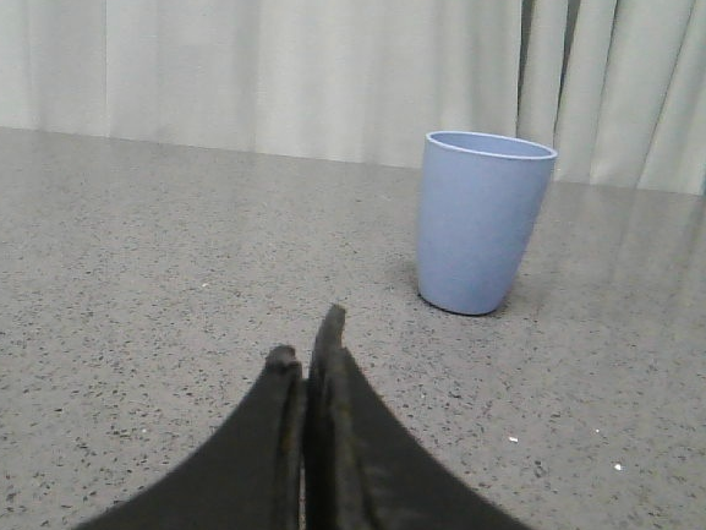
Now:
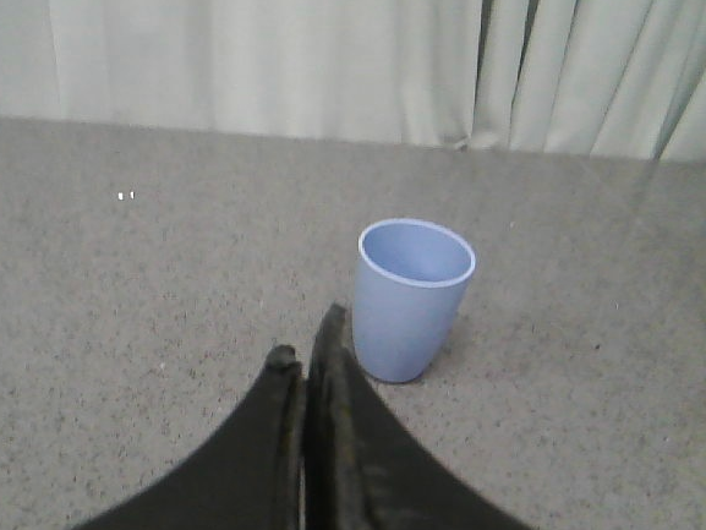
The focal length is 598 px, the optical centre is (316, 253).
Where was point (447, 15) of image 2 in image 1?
[486, 37]
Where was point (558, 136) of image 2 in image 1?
[603, 166]
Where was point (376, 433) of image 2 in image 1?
on the gripper
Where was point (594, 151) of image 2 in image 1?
[640, 184]
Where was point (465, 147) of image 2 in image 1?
hidden
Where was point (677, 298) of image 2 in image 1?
out of view
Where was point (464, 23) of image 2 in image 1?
[503, 44]
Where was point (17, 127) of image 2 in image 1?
[63, 139]
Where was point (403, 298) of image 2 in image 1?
[481, 173]
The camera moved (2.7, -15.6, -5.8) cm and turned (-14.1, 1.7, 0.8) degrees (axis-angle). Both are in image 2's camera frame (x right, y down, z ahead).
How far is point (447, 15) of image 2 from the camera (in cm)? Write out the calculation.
Match in image 1: (486, 37)
Lens distortion: small
Corrected for the turn = (486, 37) rotated by (14.1, -1.7, -0.8) degrees = (484, -150)
Shift in y = -150 - 15 = -165 px
Pixels from centre = -150 - 253 = -403 px
Depth = (focal length · move down - pixels from centre · move ahead) / shift = (598 · (-15.6) - (-403) · (-5.8)) / (-165) = (-9328.8 - 2337.4) / (-165) = -11666.2 / (-165) = 70.7 cm
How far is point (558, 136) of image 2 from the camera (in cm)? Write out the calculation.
Match in image 1: (603, 166)
Lens distortion: small
Corrected for the turn = (603, 166) rotated by (14.1, -1.7, -0.8) degrees = (598, 5)
Shift in y = 5 - 136 = -131 px
Pixels from centre = 5 - 253 = -248 px
Depth = (focal length · move down - pixels from centre · move ahead) / shift = (598 · (-15.6) - (-248) · (-5.8)) / (-131) = (-9328.8 - 1438.4) / (-131) = -10767.2 / (-131) = 82.2 cm
